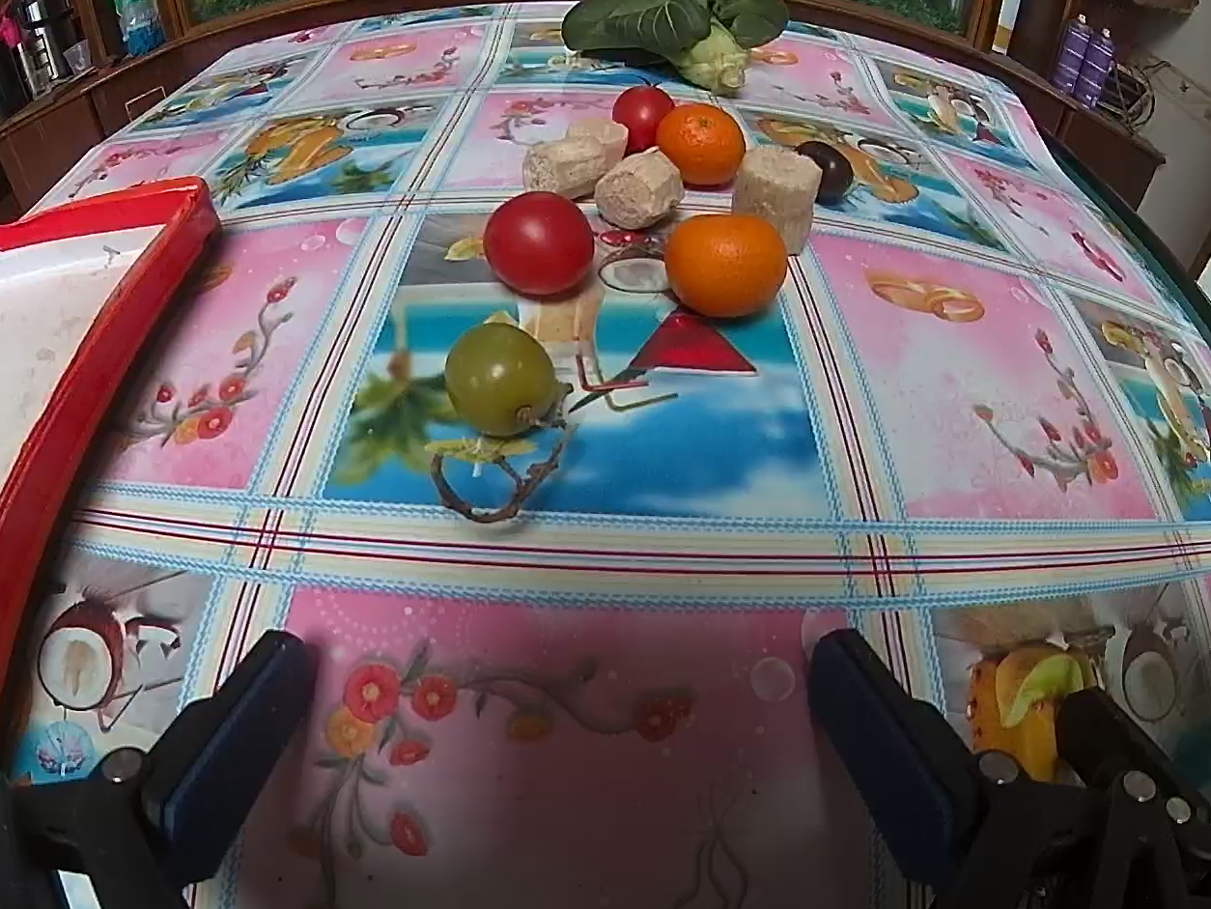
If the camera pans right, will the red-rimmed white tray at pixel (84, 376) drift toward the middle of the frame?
no

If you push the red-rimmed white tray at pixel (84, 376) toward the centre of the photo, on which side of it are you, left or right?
left

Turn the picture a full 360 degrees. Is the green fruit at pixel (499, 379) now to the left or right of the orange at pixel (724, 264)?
left

